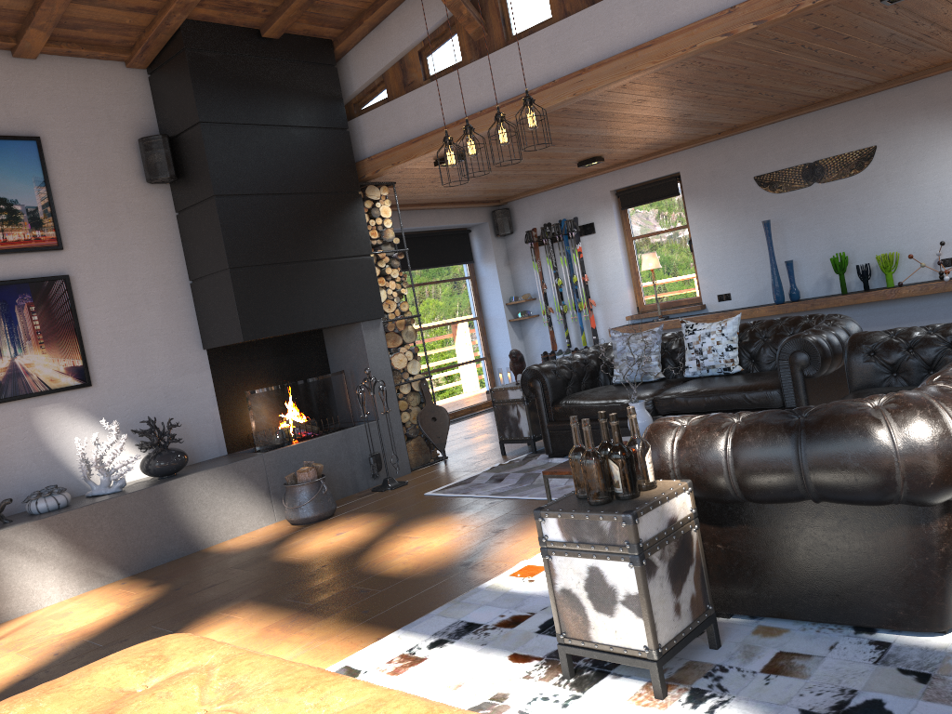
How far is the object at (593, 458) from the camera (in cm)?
275.0
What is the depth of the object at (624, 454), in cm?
275.3
